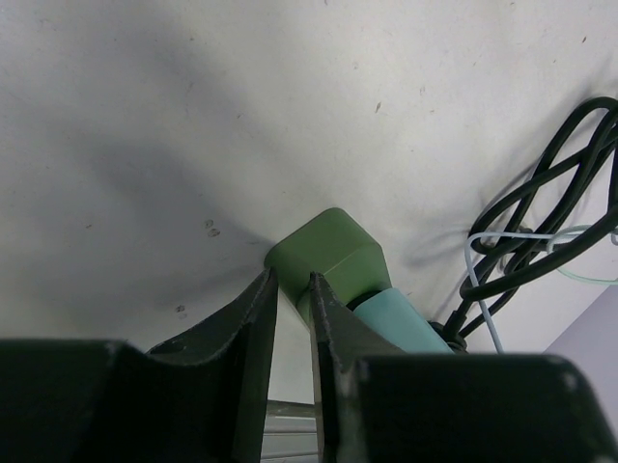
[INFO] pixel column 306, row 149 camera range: 5.9 inches
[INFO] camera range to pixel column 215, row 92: 4.7 inches
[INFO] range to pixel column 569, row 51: 8.0 inches
